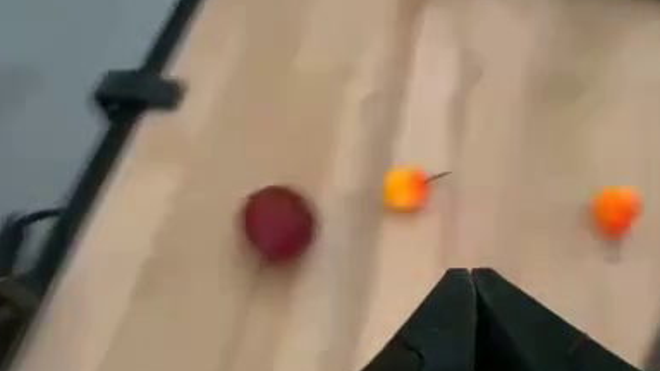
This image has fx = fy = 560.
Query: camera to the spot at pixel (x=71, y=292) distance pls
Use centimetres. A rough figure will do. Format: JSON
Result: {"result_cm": 35}
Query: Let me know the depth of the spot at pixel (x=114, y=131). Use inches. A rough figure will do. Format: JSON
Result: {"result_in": 16}
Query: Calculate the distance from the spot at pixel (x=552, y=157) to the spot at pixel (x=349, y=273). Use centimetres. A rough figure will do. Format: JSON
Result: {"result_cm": 18}
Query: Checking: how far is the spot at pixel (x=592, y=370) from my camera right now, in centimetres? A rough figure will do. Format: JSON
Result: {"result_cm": 6}
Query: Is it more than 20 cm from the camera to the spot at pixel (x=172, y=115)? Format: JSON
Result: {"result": true}
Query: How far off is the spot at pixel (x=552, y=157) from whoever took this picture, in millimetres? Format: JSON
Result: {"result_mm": 399}
